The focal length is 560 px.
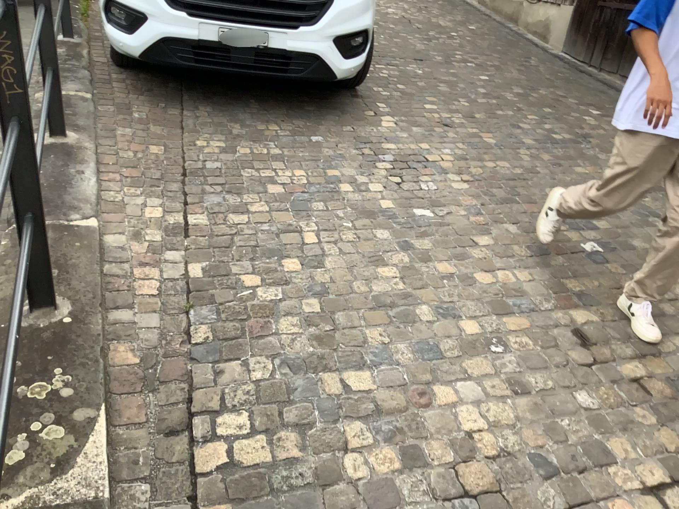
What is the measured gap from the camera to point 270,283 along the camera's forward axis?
2295mm

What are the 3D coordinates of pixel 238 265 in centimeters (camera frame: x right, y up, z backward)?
(-40, -4, -238)

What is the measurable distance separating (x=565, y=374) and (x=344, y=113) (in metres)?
2.76

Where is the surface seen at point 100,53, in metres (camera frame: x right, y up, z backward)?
(-1.76, 1.53, -4.25)

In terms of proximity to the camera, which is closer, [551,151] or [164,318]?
[164,318]

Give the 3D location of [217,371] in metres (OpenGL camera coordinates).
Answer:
(-0.38, -0.38, -1.85)

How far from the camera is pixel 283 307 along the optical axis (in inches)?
85.4

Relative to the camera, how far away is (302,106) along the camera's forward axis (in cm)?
426

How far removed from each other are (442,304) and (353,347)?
49cm

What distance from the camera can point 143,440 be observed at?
1571 mm

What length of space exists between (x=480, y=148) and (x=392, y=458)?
282 centimetres

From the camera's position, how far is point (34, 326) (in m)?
1.76

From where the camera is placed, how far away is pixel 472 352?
2.06m

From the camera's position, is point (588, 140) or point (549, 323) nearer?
point (549, 323)

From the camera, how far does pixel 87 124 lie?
3316 mm

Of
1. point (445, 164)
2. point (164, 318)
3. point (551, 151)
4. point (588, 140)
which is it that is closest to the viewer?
point (164, 318)

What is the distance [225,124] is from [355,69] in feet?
3.21

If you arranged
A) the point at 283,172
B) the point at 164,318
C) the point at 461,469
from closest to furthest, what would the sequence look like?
the point at 461,469 → the point at 164,318 → the point at 283,172

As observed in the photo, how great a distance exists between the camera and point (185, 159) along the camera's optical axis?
319cm

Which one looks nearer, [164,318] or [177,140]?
[164,318]

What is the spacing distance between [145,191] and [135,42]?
4.58 feet

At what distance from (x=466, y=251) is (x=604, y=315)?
2.16ft

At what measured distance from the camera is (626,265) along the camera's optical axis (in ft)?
9.02
